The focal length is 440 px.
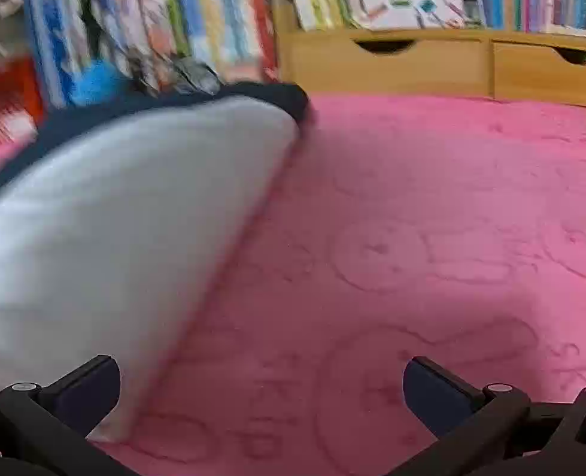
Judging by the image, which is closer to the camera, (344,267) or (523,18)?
(344,267)

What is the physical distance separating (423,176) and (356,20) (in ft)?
1.002

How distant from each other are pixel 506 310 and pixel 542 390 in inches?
1.95

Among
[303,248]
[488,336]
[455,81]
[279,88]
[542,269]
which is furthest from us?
[455,81]

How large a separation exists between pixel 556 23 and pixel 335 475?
56.5 cm

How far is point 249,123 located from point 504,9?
0.364 m

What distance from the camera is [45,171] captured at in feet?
0.910

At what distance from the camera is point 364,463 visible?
0.143 metres

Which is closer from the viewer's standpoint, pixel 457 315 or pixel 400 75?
pixel 457 315

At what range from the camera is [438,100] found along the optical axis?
18.68 inches

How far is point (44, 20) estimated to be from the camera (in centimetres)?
52.0

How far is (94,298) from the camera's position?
0.183m

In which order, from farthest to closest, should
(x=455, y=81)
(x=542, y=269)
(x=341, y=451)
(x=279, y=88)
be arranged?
1. (x=455, y=81)
2. (x=279, y=88)
3. (x=542, y=269)
4. (x=341, y=451)

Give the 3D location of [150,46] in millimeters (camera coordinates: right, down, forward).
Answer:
(-193, -268, 563)

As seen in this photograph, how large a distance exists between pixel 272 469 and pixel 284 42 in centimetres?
48.4

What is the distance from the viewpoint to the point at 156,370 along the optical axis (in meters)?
0.179

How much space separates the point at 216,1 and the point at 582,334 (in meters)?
0.553

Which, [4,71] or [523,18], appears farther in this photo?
[4,71]

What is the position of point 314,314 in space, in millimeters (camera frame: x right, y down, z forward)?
(10, 36, 213)

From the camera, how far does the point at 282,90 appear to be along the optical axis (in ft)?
1.345

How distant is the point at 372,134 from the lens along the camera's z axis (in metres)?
0.409

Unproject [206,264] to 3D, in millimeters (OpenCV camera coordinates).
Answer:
(-43, 13, 222)

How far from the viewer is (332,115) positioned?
1.521 feet
